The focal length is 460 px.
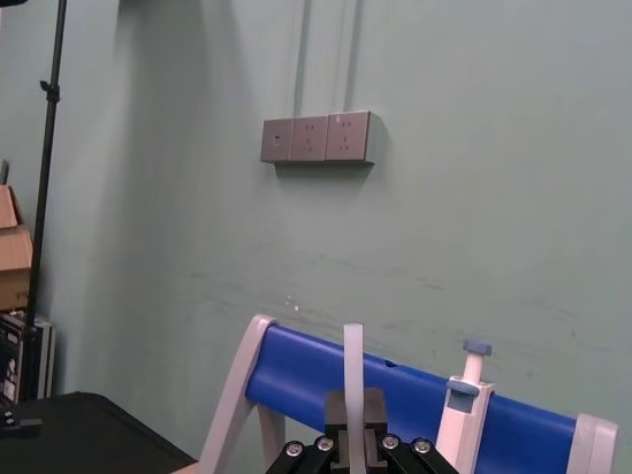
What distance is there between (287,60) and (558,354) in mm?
748

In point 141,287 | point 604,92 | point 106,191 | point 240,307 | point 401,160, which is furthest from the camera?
point 106,191

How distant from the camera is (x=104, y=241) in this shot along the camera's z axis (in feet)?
4.76

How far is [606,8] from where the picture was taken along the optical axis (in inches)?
22.99

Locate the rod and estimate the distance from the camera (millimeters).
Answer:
(352,362), 162 millimeters

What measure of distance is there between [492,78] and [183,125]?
31.57 inches

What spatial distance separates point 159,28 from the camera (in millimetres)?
1291

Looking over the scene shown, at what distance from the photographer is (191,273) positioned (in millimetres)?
1139

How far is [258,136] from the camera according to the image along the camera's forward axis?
1.00 meters

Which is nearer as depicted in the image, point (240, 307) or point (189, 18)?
point (240, 307)

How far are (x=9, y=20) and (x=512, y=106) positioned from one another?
244.1 cm

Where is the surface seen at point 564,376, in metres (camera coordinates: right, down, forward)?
(0.332, 0.187, 0.593)

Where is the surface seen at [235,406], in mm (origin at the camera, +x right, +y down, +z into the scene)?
(-71, 150, 399)

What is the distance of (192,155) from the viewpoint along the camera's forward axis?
1.16 metres

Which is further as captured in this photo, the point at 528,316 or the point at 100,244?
the point at 100,244

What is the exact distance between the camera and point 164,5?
1.28 m

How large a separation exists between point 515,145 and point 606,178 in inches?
5.05

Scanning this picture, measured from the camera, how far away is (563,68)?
61.3 cm
